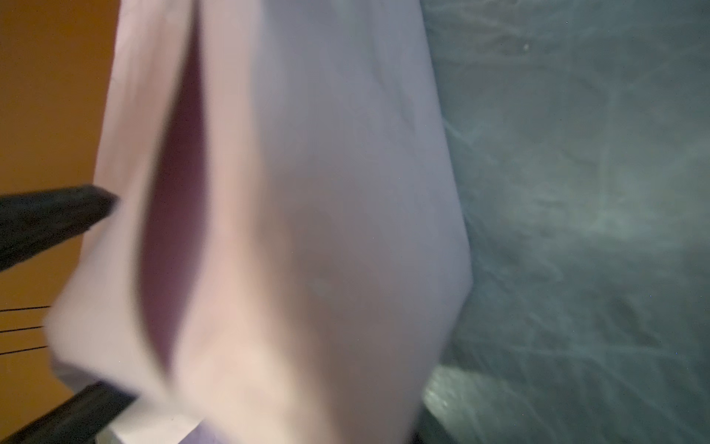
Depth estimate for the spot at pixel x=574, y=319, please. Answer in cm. 6.4
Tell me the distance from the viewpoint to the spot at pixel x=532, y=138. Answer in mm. 74
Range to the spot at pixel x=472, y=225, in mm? 82
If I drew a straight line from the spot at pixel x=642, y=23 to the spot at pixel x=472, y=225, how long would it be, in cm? 6.2
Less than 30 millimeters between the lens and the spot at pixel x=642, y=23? No.
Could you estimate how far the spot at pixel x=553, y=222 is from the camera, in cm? 6.9
